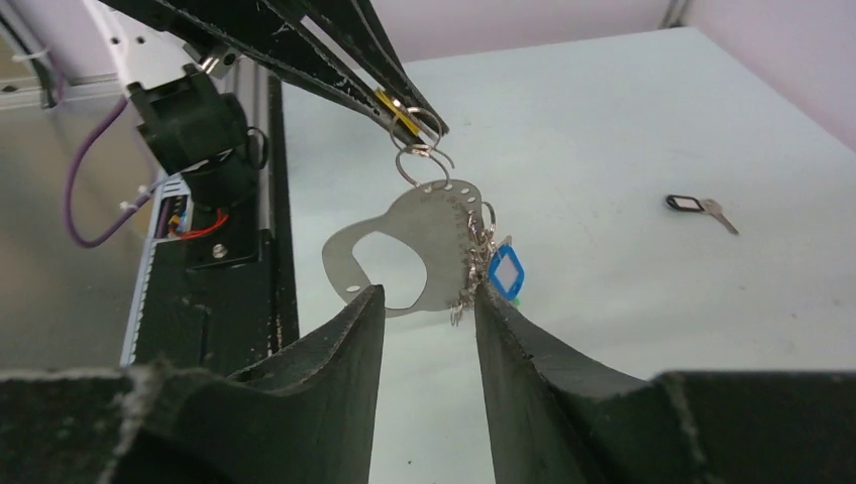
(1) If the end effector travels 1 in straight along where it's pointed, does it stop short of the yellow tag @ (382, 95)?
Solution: Yes.
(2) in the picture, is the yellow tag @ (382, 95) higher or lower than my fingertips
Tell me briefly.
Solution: The yellow tag @ (382, 95) is higher in the picture.
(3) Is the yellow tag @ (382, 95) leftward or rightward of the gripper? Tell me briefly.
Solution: To bring the tool in line with the yellow tag @ (382, 95), nudge it left.
